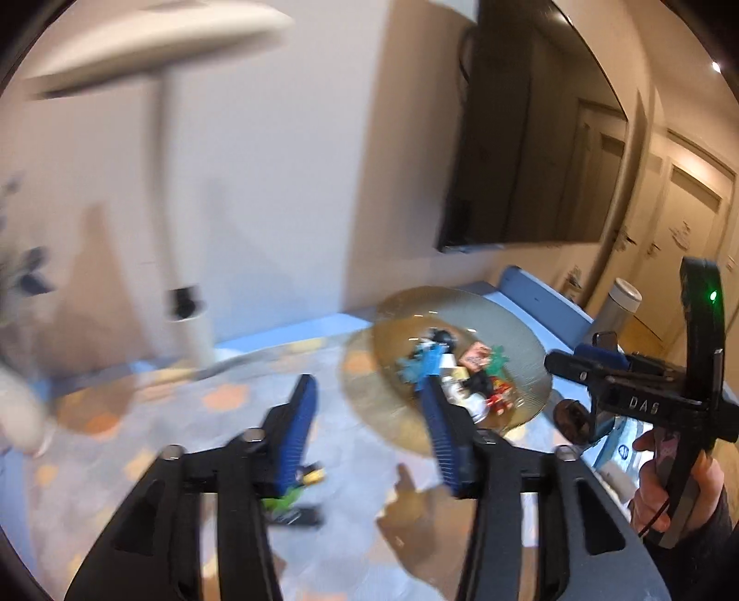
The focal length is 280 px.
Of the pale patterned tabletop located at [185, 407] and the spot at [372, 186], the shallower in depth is the pale patterned tabletop located at [185, 407].
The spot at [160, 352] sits 35 centimeters from the camera.
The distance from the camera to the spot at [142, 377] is 27 centimeters.
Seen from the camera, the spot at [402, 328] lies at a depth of 40 centimeters.
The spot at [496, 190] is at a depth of 38 centimeters.
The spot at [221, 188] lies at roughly 29 centimeters from the camera.
